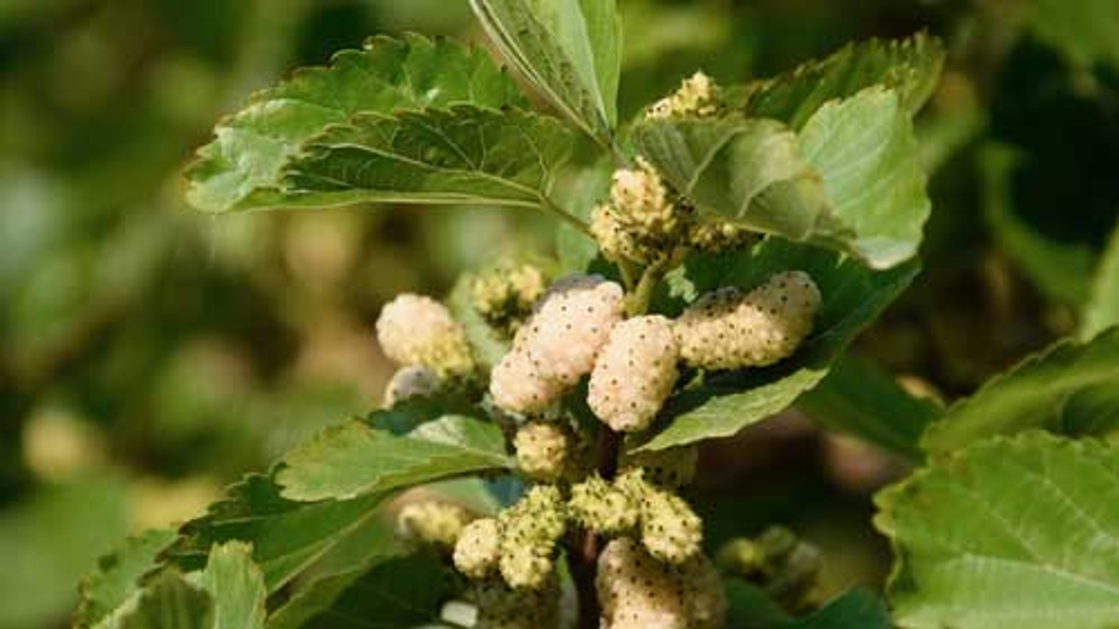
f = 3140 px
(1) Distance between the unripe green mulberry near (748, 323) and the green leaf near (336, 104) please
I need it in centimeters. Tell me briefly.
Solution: They're about 6.7 cm apart.
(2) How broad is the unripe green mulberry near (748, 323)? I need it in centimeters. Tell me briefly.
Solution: Close to 1.1 cm.
